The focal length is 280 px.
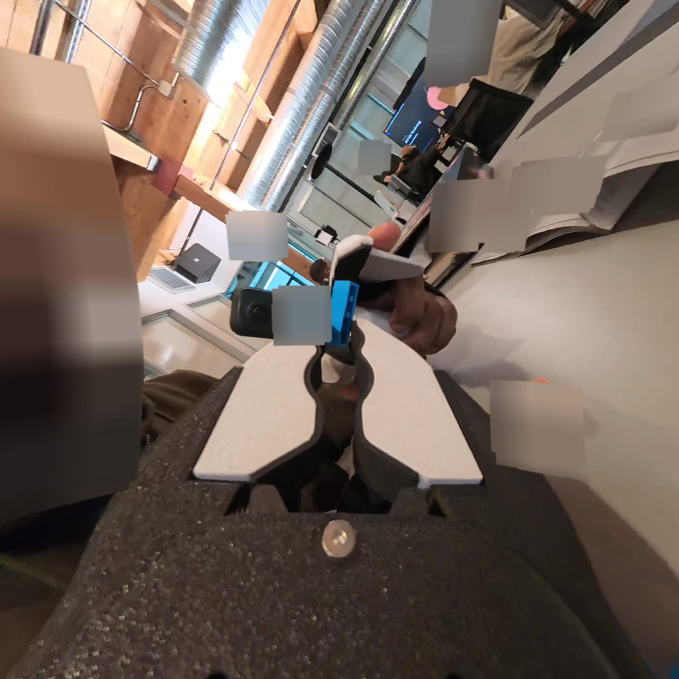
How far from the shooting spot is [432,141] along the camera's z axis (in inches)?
191.53

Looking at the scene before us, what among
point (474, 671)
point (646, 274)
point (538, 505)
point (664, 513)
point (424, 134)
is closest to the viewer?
point (474, 671)

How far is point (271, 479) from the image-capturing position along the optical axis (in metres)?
0.07

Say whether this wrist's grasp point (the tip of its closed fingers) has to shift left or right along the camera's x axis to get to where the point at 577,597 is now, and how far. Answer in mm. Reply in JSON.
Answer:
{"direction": "right", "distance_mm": 40}

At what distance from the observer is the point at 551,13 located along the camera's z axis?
1322 mm

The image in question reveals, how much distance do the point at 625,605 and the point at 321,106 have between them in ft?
18.89

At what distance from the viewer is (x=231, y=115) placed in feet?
12.44

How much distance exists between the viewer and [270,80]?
405.9cm

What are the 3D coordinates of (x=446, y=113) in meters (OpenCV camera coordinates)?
(1.311, -2.759, 3.480)

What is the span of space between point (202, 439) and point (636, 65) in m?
0.53

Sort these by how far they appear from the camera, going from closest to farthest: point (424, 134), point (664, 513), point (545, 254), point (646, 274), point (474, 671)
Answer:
point (474, 671) → point (664, 513) → point (646, 274) → point (545, 254) → point (424, 134)

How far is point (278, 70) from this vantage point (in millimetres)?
4070

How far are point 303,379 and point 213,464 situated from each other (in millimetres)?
35

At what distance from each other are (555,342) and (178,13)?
3.58 metres

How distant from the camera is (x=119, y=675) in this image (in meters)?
0.04

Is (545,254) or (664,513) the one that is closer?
(664,513)

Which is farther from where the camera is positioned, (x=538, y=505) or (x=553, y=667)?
(x=538, y=505)

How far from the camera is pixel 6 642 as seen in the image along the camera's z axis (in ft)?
0.53

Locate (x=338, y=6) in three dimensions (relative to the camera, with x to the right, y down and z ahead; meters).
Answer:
(-0.016, -4.256, 3.637)

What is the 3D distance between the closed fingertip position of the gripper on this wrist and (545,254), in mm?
219

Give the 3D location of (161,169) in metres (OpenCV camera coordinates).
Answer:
(-1.754, -1.680, 2.811)

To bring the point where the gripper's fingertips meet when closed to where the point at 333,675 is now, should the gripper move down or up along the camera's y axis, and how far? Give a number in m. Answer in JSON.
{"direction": "down", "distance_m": 0.052}

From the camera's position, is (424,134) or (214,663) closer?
(214,663)

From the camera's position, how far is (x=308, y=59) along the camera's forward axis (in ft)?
12.55

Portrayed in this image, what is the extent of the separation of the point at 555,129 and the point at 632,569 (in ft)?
1.72

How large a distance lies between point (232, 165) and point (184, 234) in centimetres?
138.9

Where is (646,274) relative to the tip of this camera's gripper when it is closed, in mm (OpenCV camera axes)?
(167, -27, 10)
